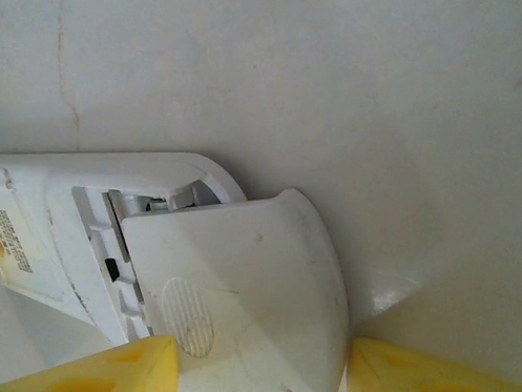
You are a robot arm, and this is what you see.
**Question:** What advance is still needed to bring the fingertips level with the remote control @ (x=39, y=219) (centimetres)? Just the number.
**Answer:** 3.5

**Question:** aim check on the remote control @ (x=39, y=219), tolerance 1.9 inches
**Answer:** No.

